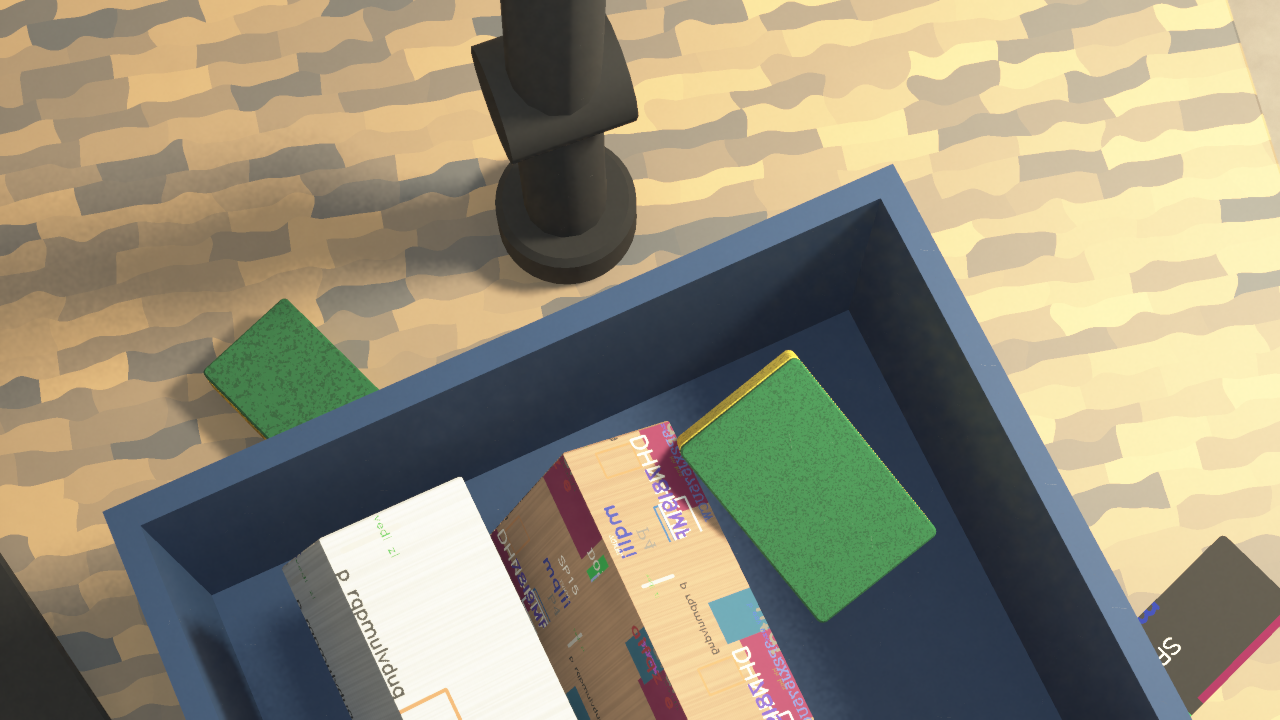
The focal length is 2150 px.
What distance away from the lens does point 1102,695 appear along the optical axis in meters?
1.014

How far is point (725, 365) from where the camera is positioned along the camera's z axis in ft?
3.820

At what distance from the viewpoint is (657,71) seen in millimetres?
1219

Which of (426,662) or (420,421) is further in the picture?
(420,421)

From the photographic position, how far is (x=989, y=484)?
1.047 meters

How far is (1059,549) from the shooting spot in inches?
38.49

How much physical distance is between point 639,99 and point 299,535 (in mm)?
315

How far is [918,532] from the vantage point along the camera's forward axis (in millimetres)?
990

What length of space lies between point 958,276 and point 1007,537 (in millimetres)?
183

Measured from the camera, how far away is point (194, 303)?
3.867 ft

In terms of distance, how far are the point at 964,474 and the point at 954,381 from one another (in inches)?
2.98

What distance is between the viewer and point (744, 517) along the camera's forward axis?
0.985 metres

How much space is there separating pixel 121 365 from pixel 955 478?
0.452 meters

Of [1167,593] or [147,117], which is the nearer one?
[1167,593]

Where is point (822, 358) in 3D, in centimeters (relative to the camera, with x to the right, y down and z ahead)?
(9.9, -0.1, 116.5)

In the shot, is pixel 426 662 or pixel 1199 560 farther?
pixel 1199 560

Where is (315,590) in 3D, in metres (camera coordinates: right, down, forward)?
(-0.144, 0.102, 0.954)
